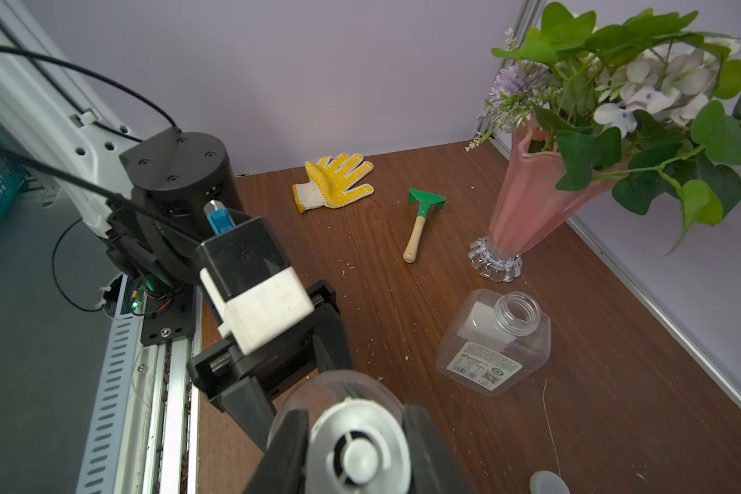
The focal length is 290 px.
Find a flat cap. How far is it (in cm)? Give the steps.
Location: (550, 491)
Endpoints: (531, 493), (570, 493)
Size in pixels = 570 - 531 = 39 px
Real size ~ 4.7 cm
Distance from the camera = focal length * real size / size in pixels = 290 * 4.7 / 39 = 34.9 cm
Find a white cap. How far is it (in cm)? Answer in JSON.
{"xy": [355, 450], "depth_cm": 7.2}
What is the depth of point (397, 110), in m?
0.68
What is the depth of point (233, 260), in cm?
12.4
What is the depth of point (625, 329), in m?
0.46
